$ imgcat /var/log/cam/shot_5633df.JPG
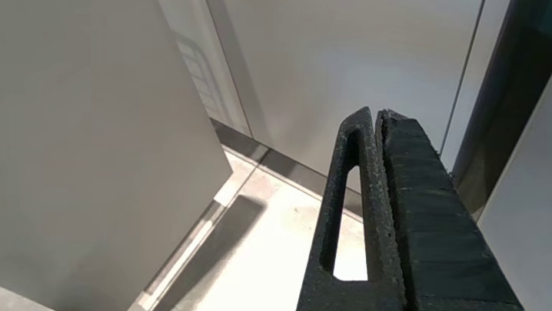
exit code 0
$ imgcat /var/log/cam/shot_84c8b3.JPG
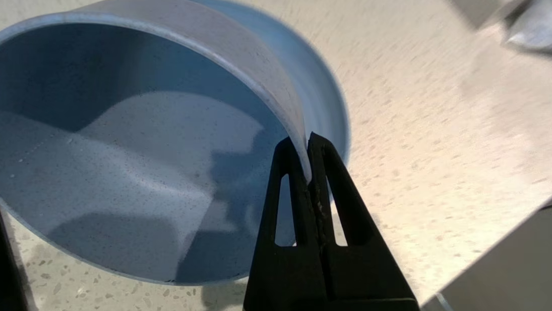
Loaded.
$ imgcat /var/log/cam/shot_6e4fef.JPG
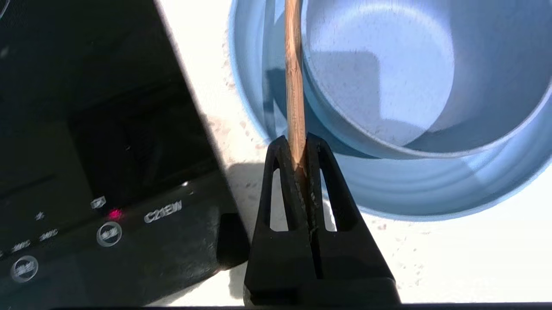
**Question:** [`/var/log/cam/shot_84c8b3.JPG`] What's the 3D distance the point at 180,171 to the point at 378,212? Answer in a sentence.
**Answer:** It comes to 14.6 centimetres.

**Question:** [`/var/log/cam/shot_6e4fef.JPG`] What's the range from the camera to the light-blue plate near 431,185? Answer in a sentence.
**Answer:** The light-blue plate near 431,185 sits about 15.4 centimetres away.

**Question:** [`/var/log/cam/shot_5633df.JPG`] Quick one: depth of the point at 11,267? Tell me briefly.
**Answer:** Around 40.9 centimetres.

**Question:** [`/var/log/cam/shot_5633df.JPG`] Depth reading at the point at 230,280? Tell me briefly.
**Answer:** Depth: 57.7 centimetres.

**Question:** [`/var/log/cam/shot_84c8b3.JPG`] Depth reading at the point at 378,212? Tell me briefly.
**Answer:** About 24.4 centimetres from the camera.

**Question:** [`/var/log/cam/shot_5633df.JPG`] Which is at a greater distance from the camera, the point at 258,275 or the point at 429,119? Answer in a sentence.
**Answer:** It would be the point at 258,275.

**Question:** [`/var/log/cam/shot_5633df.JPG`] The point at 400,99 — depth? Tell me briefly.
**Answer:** Close to 42.6 centimetres.

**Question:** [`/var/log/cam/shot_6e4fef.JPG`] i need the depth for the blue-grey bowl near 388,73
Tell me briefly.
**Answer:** 17.1 centimetres or so.

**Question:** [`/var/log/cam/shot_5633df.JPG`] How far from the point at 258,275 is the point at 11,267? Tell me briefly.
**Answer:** ~25.1 centimetres

